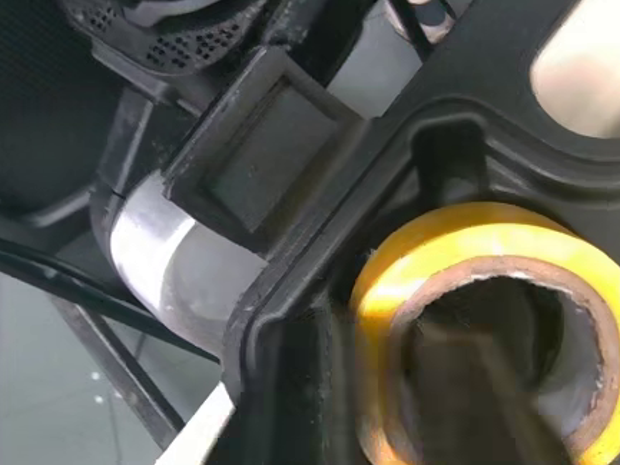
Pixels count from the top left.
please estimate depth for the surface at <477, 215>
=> 0.082 m
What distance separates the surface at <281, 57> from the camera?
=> 0.091 m
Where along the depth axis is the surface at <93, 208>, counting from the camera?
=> 0.261 m
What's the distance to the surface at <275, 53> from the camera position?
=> 0.091 m
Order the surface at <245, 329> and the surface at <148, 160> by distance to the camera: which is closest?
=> The surface at <245, 329>
